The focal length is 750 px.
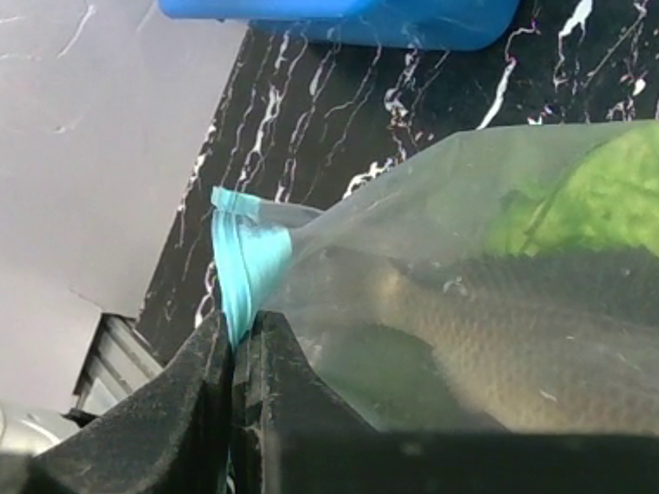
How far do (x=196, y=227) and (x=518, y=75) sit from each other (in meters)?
0.359

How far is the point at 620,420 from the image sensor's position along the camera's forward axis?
0.867 feet

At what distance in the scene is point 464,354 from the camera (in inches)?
9.76

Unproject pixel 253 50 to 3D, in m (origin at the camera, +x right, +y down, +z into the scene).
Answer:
(-0.075, -0.191, 0.724)

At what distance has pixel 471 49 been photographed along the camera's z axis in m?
0.498

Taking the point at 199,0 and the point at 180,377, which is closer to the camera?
the point at 180,377

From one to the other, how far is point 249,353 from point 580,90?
363mm

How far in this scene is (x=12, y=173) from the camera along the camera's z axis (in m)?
0.695

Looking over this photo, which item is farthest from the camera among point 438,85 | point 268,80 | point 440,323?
point 268,80

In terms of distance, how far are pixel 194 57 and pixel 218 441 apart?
697 mm

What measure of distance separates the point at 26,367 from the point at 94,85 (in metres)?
0.298

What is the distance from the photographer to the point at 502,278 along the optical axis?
0.837ft

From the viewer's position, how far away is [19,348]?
749 mm

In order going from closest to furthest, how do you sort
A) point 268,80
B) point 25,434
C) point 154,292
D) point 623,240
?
point 623,240, point 25,434, point 268,80, point 154,292

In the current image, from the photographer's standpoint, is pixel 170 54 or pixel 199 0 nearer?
pixel 199 0

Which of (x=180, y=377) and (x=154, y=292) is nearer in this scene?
(x=180, y=377)

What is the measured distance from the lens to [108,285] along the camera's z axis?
0.785 metres

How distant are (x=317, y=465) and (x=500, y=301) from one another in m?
0.226

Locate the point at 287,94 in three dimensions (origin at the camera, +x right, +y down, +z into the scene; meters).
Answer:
(-0.037, -0.134, 0.657)

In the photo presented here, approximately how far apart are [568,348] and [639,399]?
33 millimetres

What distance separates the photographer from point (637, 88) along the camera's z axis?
1.338 ft

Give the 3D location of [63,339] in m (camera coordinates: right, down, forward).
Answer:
(-0.281, 0.097, 0.774)

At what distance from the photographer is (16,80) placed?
26.45 inches
